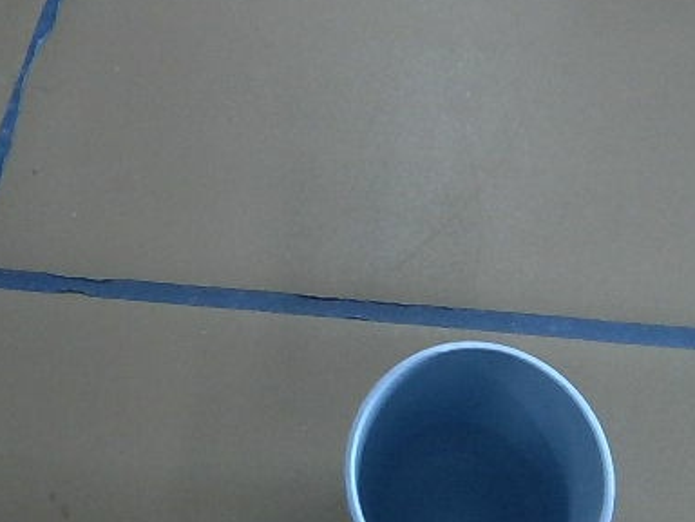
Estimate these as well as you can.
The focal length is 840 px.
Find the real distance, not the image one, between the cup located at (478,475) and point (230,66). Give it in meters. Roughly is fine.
0.24

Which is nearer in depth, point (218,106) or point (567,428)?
point (567,428)

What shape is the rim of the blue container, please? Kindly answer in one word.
Round

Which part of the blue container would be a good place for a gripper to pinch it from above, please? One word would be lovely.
Rim

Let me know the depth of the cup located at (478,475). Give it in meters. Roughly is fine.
0.34

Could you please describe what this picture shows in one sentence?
A blue, open-topped round container, like a cup, sits on a plain brownish-grey surface marked with strips of blue tape.

